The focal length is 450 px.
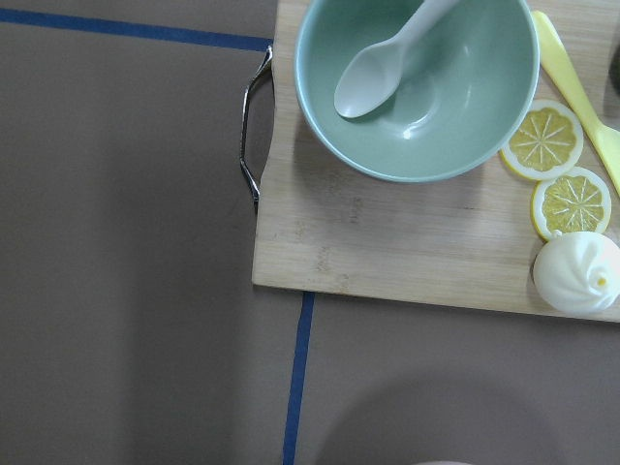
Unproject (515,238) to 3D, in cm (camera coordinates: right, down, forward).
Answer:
(15.2, 0.6, 33.2)

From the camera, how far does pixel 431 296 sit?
0.335 metres

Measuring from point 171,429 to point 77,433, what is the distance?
75 mm

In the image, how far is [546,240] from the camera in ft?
1.086

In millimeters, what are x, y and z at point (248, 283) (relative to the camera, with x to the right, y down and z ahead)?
(-48, 40, 341)

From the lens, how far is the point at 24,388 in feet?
1.138

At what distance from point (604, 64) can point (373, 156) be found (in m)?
0.195

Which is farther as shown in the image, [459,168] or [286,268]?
[286,268]

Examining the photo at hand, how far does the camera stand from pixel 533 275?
0.332 m

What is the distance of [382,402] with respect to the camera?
0.344m

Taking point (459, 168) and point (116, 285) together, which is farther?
point (116, 285)

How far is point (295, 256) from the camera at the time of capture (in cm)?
33.2

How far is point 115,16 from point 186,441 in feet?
1.071

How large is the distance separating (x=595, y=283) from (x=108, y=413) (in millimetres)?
366

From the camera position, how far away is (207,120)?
335 millimetres

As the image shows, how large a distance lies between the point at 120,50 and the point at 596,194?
369mm

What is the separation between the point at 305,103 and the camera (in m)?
0.261

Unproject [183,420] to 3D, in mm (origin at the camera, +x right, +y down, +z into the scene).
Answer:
(-99, 147, 346)

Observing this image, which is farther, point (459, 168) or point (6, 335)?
point (6, 335)

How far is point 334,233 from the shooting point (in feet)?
1.087

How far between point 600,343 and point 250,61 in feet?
1.114
